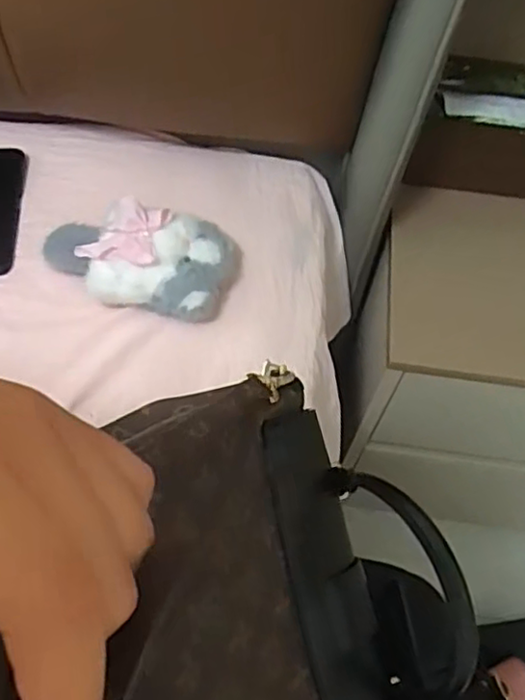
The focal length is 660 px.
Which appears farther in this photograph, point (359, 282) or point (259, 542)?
point (359, 282)

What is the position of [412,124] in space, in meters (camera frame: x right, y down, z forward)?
(0.147, -0.221, 0.646)

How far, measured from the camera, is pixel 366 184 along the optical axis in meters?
0.712

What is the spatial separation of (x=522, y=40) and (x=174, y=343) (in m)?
0.558

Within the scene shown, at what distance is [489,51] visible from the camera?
2.590ft

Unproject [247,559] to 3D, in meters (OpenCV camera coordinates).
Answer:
(-0.008, 0.111, 0.346)

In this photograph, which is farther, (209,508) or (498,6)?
(498,6)

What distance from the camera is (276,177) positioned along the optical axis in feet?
2.354

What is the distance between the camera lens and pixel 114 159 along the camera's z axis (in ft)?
2.332

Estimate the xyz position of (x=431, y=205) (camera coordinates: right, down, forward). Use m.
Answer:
(0.211, -0.182, 0.829)

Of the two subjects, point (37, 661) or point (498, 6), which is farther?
point (498, 6)

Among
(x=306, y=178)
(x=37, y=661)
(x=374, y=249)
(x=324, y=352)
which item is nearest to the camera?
(x=37, y=661)

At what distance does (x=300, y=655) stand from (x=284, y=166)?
1.778 feet

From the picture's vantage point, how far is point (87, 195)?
0.679m

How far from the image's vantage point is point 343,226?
758mm

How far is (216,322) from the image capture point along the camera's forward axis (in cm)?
59.8

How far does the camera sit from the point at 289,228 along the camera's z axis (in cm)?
68.0

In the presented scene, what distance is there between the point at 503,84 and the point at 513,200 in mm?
139

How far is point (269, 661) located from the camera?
0.339 meters

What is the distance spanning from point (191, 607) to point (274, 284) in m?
0.387

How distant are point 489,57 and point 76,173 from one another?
51.0 cm

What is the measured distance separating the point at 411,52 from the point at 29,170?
407mm

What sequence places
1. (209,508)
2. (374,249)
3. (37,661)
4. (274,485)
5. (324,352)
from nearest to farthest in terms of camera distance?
(37,661) → (209,508) → (274,485) → (324,352) → (374,249)
